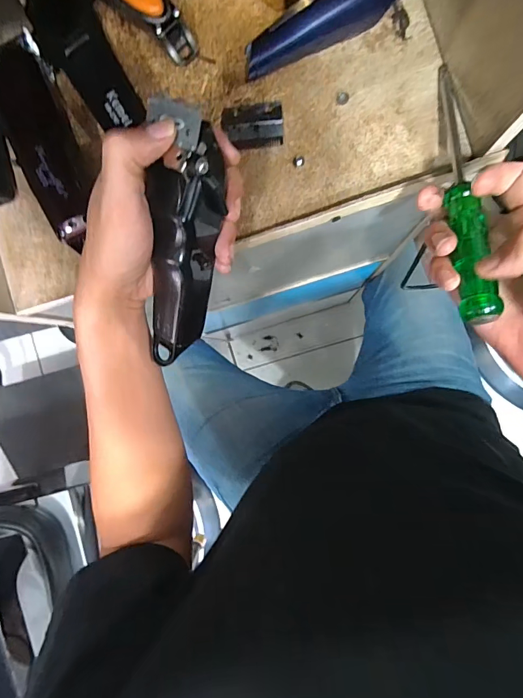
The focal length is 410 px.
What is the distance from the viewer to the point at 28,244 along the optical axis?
0.332 meters

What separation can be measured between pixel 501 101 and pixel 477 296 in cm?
12.3

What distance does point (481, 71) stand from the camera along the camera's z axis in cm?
26.5

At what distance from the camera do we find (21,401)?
1.143 metres

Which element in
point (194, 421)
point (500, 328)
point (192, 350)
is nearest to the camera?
point (500, 328)

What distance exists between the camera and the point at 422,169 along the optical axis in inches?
11.89

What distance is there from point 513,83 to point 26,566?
2.138 feet

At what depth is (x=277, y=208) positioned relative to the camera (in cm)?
31.4

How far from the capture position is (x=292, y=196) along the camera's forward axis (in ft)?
1.027

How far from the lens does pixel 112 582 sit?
33.1 cm

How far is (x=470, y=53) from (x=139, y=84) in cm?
24.3

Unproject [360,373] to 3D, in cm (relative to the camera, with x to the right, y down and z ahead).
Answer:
(16.1, 3.9, 66.0)

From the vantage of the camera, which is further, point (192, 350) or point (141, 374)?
point (192, 350)

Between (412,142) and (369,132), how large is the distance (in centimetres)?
3.3

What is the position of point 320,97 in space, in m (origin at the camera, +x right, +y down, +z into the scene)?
(0.045, -0.192, 0.310)

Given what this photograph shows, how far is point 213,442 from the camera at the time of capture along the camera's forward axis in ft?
2.052

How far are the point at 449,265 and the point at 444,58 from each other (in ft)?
0.527

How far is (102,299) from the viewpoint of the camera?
0.276 m

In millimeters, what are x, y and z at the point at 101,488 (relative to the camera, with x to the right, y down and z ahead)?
(-141, 122, 356)

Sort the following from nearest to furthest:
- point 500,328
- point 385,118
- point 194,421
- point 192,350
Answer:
1. point 500,328
2. point 385,118
3. point 194,421
4. point 192,350

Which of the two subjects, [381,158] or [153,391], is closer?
[381,158]

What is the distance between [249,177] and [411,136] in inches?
4.88

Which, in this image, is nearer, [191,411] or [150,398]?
[150,398]
